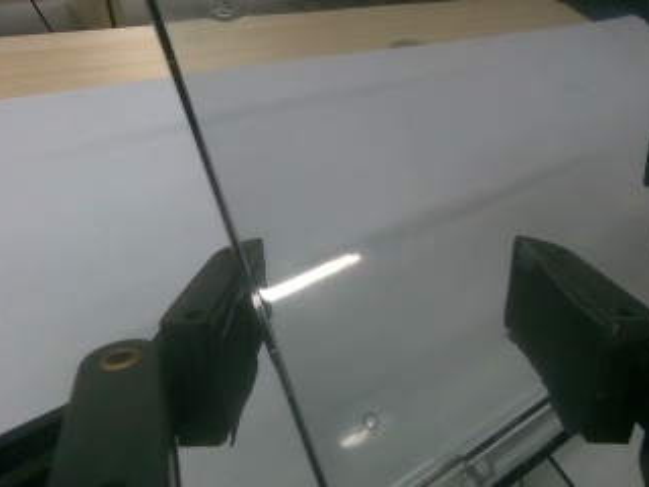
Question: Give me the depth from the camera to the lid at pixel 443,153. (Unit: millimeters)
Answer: About 234 mm

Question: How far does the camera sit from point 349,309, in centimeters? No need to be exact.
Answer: About 17 cm

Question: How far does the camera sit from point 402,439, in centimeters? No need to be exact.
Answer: About 14 cm

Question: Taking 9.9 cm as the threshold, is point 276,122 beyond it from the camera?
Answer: Yes

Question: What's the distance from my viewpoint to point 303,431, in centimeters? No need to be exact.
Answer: About 14 cm

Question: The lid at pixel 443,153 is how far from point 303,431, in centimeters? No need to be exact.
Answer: About 16 cm

